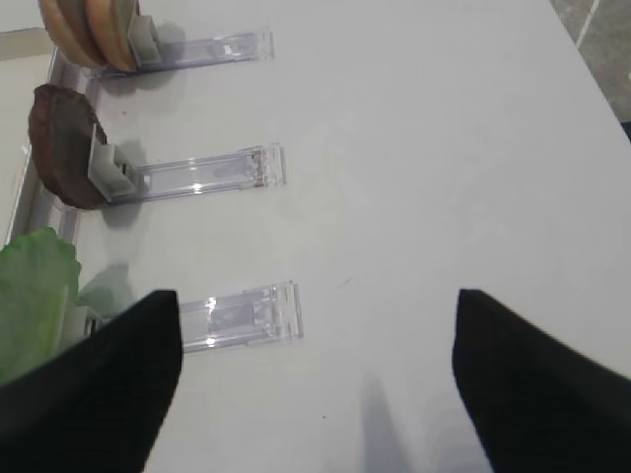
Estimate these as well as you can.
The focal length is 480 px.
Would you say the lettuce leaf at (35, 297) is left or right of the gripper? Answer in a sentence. In this image, the lettuce leaf at (35, 297) sits on the gripper's left.
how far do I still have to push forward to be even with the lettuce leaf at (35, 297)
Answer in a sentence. Measured along the approach axis, the fingertips are short of the lettuce leaf at (35, 297) by 11.5 cm.
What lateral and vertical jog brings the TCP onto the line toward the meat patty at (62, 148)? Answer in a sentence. Aligning the claw with the meat patty at (62, 148) in the gripper's frame takes 15.6 cm to the left and 0.0 cm up.
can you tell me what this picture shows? it shows a white tabletop with toy-like burger ingredients held in clear plastic rails along the left side, and two dark blurry gripper fingers at the bottom.
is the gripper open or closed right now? it's open, with a clear gap between the two fingers.
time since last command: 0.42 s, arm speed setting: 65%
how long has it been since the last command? 0.42 s
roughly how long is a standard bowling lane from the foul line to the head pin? it's about 60 feet, or roughly 18.3 metres.
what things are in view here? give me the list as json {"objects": ["tan bun-like pieces", "dark brown patty", "green lettuce leaf", "clear plastic rails", "white tabletop", "dark gripper fingers"]}
